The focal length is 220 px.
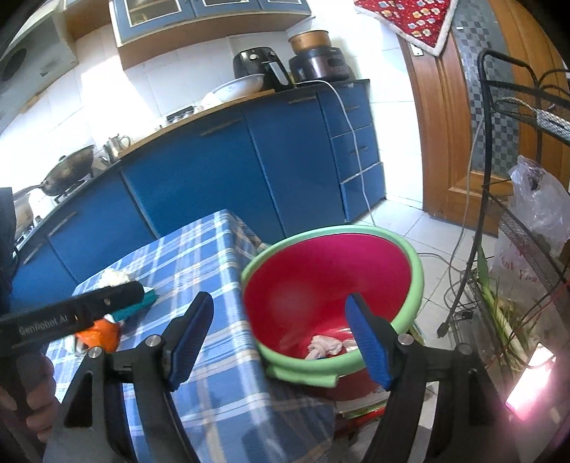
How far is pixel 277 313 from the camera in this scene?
1.229 ft

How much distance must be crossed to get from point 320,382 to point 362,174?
1177 mm

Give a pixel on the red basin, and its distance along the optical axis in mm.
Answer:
(417, 273), 211 mm

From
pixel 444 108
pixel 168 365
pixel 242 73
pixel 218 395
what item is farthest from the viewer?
pixel 242 73

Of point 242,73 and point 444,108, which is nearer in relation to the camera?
point 444,108

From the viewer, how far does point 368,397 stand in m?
0.30

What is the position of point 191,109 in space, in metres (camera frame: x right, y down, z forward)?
(-0.377, -0.500, 0.754)

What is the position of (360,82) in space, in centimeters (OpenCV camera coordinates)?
(41.2, -80.8, 95.8)

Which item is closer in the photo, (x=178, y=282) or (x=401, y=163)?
(x=178, y=282)

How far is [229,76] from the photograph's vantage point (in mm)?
1065

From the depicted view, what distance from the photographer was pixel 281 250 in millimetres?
372

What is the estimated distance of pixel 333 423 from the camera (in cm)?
23.5

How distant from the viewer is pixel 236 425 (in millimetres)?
123

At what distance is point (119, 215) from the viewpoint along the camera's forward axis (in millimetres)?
589

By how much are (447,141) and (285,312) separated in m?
1.03

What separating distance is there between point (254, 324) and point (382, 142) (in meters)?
1.27

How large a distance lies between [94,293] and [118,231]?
66.0 cm

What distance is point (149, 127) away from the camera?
3.064 ft
